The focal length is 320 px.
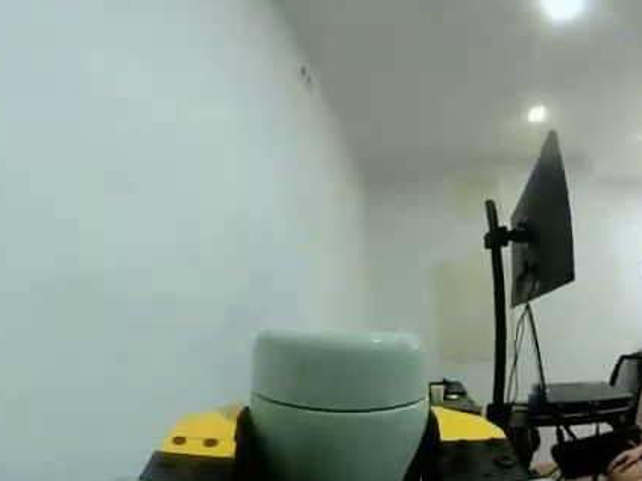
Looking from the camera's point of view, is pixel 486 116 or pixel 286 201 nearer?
pixel 286 201

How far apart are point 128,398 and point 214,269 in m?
0.38

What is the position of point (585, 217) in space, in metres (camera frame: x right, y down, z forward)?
(2.198, -0.250, 2.003)

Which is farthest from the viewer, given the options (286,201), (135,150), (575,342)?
(575,342)

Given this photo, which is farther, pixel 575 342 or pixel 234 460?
pixel 575 342

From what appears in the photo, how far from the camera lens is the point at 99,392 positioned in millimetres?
384

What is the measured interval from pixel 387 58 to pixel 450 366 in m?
2.09

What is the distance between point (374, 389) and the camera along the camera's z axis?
7.7 cm

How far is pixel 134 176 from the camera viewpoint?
52.8 centimetres

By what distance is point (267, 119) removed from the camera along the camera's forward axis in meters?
1.09

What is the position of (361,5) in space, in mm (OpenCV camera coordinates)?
(184, -1132, 1220)

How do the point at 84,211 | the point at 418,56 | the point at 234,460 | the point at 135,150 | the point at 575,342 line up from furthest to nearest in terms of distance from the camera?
the point at 575,342, the point at 418,56, the point at 135,150, the point at 84,211, the point at 234,460

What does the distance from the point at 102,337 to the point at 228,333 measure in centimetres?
38.0

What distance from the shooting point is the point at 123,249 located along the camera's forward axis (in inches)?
19.39

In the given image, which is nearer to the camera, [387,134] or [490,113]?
[490,113]

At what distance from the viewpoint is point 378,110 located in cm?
197.1

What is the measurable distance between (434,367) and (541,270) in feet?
5.64

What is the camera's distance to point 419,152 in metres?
2.39

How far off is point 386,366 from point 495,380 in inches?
35.56

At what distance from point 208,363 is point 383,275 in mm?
1936

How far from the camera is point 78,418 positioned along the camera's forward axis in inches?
12.91

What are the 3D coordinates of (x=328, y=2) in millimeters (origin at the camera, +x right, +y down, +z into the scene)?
(27, -1138, 1213)

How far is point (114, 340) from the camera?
1.448 ft
